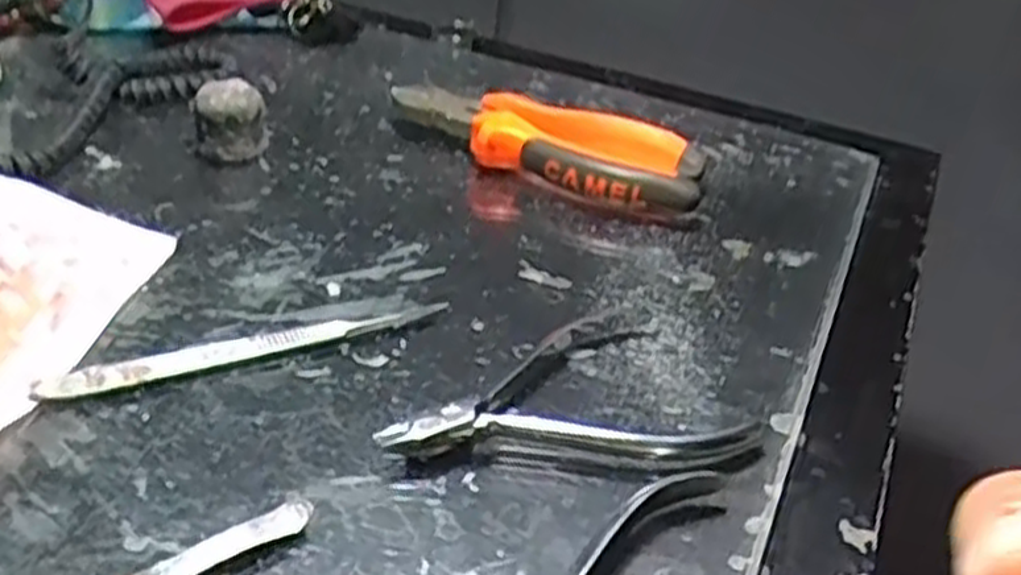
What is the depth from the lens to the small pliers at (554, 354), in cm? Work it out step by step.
Edge pixels: (372, 434), (760, 434)
True span across the line of sight: about 13.1 cm
Span in the image = 760 - 372 = 388 px
Focal length: about 1010 px
Depth = focal length * true span / span in the image = 1010 * 13.1 / 388 = 34.1 cm
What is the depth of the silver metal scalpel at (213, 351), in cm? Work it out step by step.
Edge pixels: (31, 394), (448, 304)
True span across the line of sight: about 14.4 cm
Span in the image = sqrt((448 - 31)^2 + (394 - 304)^2) = 427 px
Depth = focal length * true span / span in the image = 1010 * 14.4 / 427 = 34.1 cm
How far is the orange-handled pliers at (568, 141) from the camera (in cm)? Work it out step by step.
Edge pixels: (392, 104), (704, 169)
True span across the line of sight: about 15.0 cm
Span in the image = sqrt((704 - 392)^2 + (169 - 104)^2) = 319 px
Depth = focal length * true span / span in the image = 1010 * 15.0 / 319 = 47.5 cm
